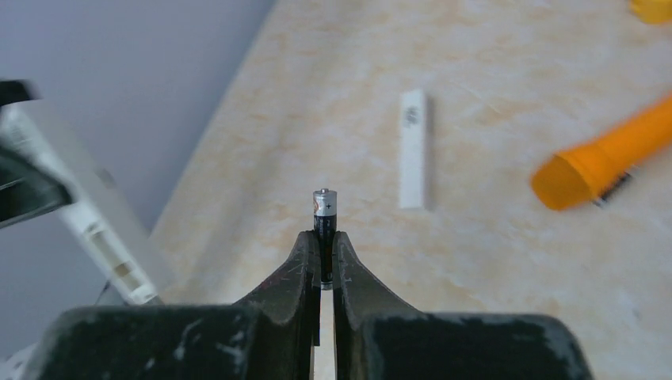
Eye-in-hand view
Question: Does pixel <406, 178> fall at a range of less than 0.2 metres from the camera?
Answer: no

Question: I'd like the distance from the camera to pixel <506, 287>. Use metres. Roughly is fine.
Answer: 0.31

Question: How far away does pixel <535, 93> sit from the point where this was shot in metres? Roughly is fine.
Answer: 0.36

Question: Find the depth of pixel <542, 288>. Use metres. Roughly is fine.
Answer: 0.30

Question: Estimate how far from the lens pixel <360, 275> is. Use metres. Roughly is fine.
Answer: 0.10

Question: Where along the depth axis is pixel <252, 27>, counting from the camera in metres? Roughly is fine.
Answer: 0.79

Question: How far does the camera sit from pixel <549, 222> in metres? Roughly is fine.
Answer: 0.31

